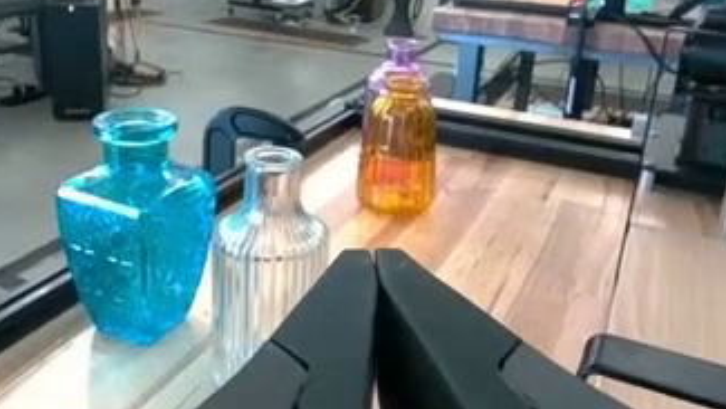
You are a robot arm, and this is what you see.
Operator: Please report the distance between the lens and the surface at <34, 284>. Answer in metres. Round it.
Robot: roughly 0.44 m
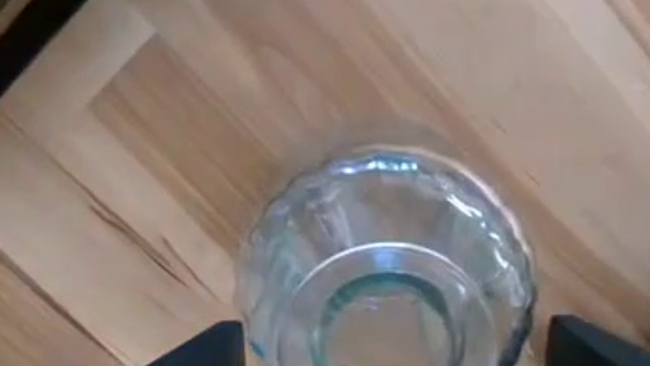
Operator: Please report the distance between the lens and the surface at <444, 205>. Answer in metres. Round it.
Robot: roughly 0.11 m
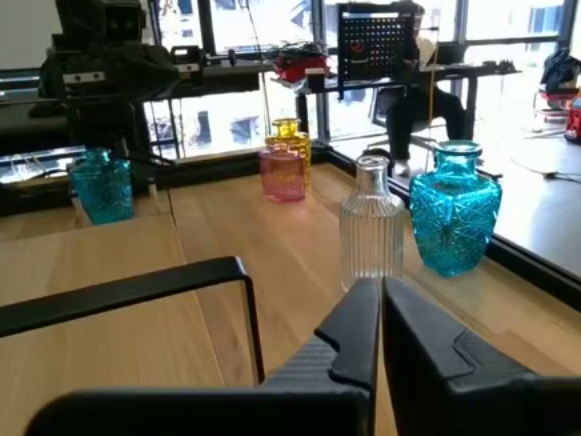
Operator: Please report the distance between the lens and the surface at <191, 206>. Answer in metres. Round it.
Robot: roughly 0.66 m
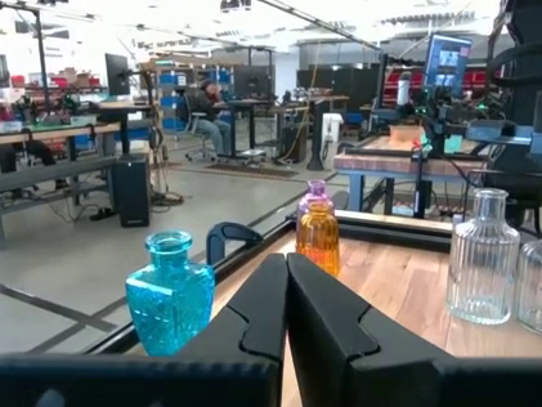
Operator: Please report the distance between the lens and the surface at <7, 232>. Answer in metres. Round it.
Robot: roughly 3.64 m
